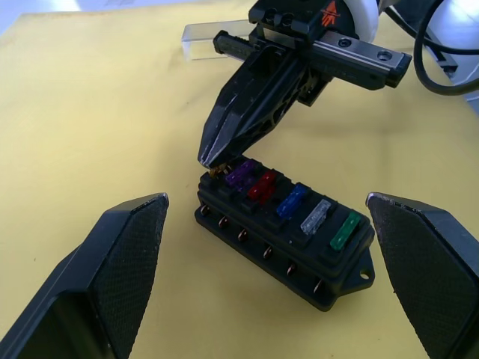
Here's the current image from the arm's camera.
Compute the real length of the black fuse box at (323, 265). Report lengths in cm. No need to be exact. 10 cm
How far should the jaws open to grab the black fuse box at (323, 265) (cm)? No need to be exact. 5 cm
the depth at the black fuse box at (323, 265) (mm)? 138 mm
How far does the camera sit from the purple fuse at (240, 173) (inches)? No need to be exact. 7 in
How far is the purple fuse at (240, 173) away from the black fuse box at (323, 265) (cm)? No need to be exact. 7 cm
